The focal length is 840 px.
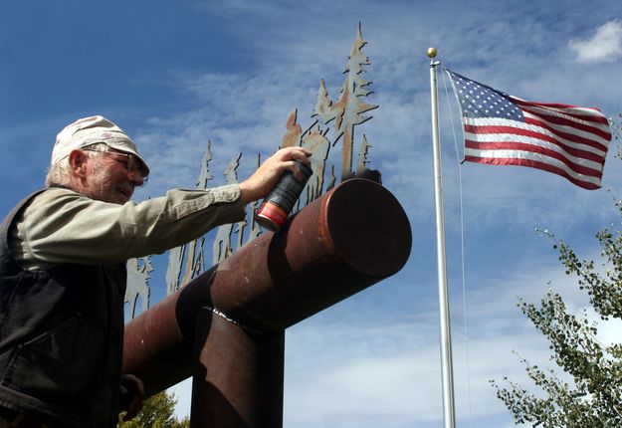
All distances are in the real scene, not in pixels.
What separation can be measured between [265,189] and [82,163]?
64 centimetres

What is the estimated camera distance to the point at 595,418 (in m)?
14.9

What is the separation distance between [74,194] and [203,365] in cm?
100

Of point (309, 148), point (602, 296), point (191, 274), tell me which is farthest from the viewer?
point (602, 296)

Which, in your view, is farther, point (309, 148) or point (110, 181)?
point (309, 148)

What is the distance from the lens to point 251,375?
3.23m

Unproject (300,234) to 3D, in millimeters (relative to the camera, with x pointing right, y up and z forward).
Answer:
(-39, -72, 2979)

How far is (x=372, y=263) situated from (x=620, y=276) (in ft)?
45.7

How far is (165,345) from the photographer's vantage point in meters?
3.69

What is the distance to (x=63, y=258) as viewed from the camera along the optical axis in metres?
2.54

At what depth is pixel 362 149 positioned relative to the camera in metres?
4.20

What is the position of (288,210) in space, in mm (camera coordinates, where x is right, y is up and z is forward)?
(-81, 12, 2980)

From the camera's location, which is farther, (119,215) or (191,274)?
(191,274)

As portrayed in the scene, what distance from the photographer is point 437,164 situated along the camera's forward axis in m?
8.43

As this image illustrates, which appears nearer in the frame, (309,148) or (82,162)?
(82,162)

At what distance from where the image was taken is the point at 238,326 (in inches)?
130

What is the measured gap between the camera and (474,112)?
8.68m

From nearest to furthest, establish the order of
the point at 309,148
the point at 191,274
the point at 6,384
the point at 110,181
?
the point at 6,384 < the point at 110,181 < the point at 309,148 < the point at 191,274

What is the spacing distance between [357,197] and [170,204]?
0.72 meters

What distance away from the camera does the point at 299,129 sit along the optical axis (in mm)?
4453

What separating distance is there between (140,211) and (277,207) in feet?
1.83

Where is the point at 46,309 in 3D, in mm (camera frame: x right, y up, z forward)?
(-789, -283, 2498)

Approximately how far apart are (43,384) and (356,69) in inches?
115
